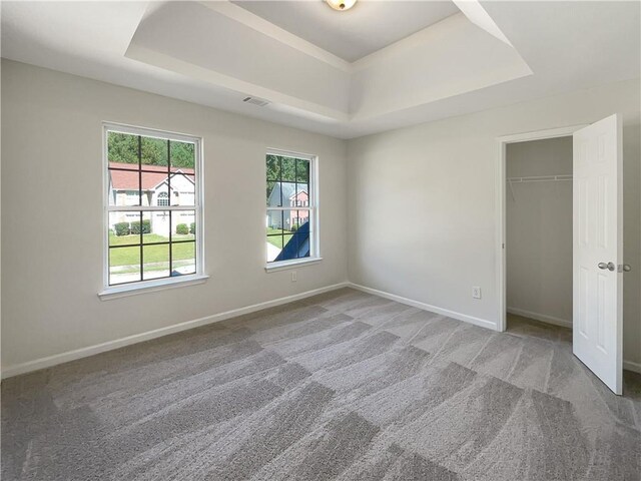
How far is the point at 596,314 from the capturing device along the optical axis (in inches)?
95.0

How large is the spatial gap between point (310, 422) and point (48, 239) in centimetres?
253

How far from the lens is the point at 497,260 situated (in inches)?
129

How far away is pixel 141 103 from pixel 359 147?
9.58 ft

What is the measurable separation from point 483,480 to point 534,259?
9.87 ft

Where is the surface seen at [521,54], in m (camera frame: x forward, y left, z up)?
(2.17, -1.42, 1.32)

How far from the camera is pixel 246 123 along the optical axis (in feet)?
12.1

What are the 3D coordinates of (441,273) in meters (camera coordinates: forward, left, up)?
(3.80, -1.50, -0.40)

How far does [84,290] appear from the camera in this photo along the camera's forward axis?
2693 millimetres

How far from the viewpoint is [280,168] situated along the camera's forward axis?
4242 millimetres

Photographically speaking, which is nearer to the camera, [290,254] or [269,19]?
[269,19]

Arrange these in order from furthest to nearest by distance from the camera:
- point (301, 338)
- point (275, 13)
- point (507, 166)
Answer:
point (507, 166), point (301, 338), point (275, 13)

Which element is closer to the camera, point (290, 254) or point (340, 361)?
point (340, 361)

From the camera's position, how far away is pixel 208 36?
246 cm

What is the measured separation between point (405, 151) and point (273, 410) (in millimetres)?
3425

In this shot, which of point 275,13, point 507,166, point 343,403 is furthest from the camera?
point 507,166

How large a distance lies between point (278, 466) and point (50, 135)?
2.98m

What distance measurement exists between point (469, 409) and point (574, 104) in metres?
2.81

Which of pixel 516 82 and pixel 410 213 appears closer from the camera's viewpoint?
pixel 516 82

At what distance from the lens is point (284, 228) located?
4355mm

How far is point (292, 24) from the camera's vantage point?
269 cm

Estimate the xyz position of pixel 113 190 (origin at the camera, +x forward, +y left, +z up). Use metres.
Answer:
(2.90, 1.96, 0.47)

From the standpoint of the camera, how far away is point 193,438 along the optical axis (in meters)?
1.76
